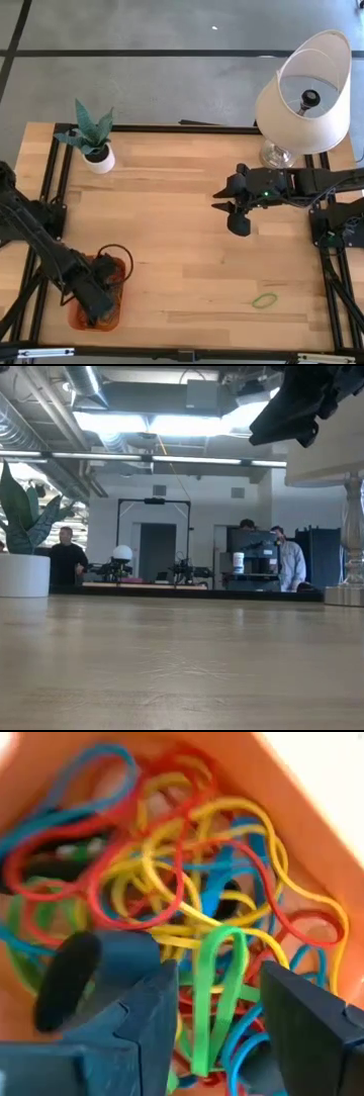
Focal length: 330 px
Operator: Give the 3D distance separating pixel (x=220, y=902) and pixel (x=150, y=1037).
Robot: Just about 7.2cm.
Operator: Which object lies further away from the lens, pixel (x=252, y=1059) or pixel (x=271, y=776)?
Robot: Pixel (x=252, y=1059) is the farther one.
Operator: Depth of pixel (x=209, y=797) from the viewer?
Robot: About 11.9cm from the camera.
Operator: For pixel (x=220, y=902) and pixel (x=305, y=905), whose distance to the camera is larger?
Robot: Pixel (x=305, y=905), it's more distant.
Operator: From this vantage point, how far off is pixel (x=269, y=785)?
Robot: About 10.6cm.
